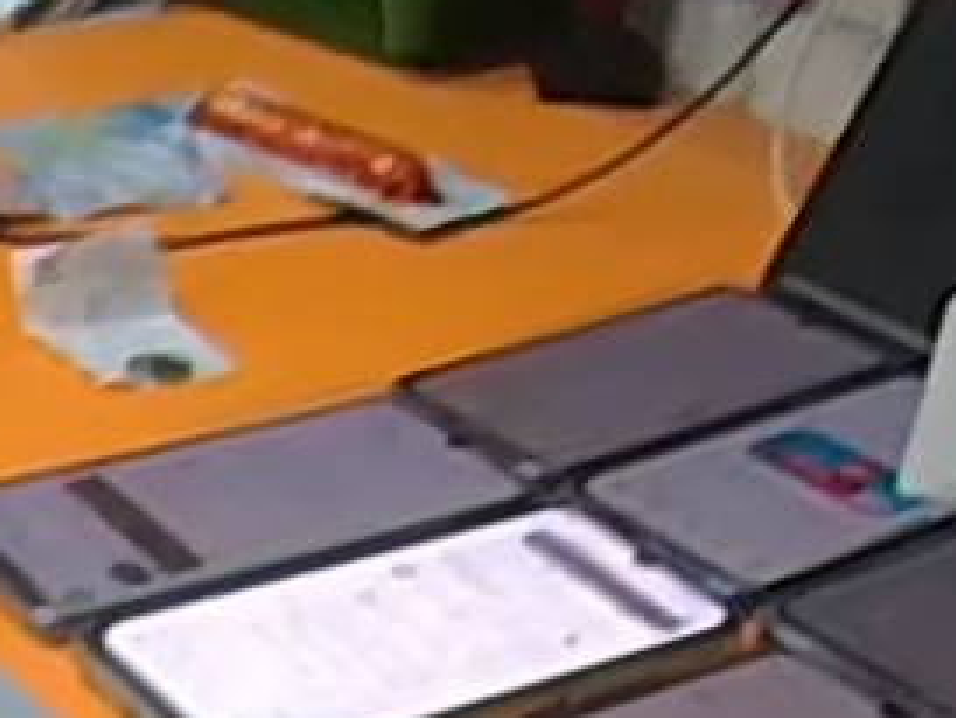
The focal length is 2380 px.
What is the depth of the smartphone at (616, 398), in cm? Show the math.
Edges: (401, 395), (891, 355)
Actual size across the line of sight ≈ 16.7 cm
Size in the image = √((891 - 401)² + (395 - 355)²) = 492 px
Distance from the camera = focal length · actual size / size in the image = 2380 · 16.7 / 492 = 80.8 cm
